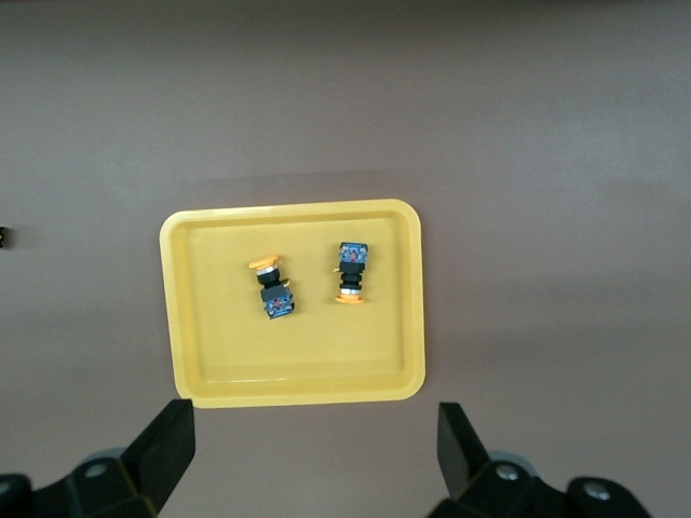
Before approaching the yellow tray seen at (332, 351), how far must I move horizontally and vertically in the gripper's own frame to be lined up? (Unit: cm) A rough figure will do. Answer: 1cm left, then 11cm down
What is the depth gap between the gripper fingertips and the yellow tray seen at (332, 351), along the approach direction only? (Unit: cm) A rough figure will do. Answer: 40cm
